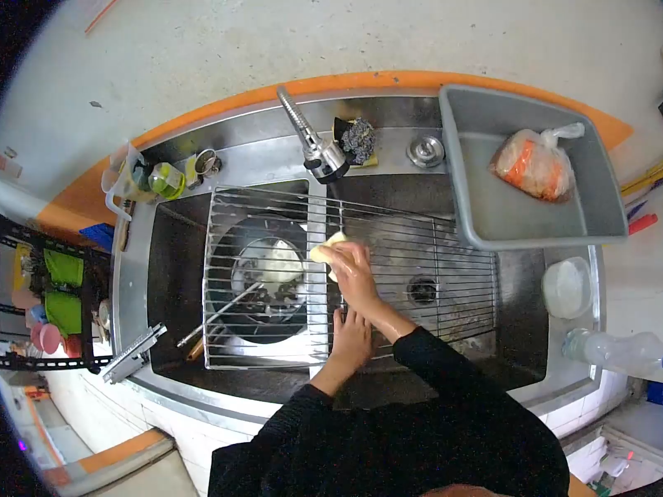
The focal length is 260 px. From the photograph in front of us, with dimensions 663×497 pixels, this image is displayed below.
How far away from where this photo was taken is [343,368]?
414mm

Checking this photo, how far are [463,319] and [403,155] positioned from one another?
0.550m

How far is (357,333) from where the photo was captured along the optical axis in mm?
468

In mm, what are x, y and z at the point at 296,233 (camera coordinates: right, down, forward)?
(-117, -48, 831)

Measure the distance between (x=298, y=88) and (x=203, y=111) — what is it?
0.244 metres

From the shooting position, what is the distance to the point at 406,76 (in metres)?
0.416

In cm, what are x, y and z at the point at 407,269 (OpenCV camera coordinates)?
(24.4, 6.8, 79.3)

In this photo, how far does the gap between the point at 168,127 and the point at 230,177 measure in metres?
0.235

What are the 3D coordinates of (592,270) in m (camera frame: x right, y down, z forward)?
(0.669, 0.058, 0.388)

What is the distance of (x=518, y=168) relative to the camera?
438 mm

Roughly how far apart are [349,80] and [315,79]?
0.236 feet

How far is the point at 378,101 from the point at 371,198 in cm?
32.9

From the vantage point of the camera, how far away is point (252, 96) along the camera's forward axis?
0.481m

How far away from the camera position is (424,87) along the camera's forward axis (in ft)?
1.456

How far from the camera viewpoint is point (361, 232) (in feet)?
2.704

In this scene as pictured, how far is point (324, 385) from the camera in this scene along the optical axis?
390 mm

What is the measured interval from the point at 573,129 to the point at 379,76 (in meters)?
0.512

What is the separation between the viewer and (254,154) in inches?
23.65
